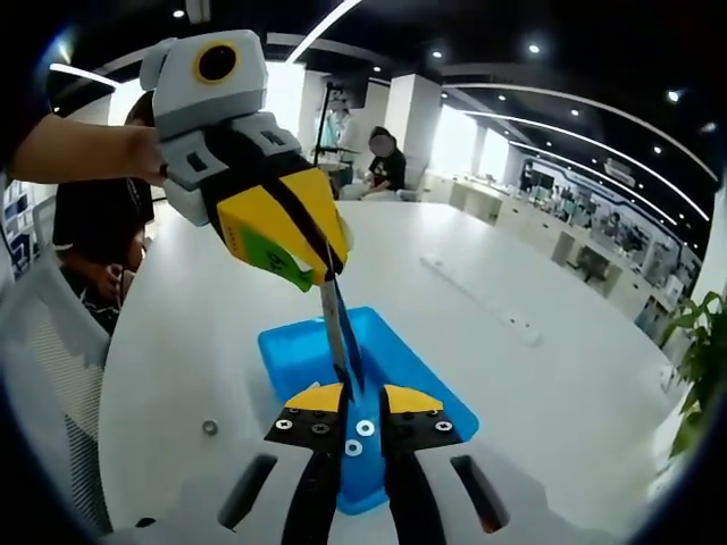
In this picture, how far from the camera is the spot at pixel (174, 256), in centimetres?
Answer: 37.2 centimeters.
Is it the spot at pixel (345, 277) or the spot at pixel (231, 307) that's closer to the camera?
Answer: The spot at pixel (231, 307).
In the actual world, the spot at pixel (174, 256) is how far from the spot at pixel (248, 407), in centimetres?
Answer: 37.4 centimeters.
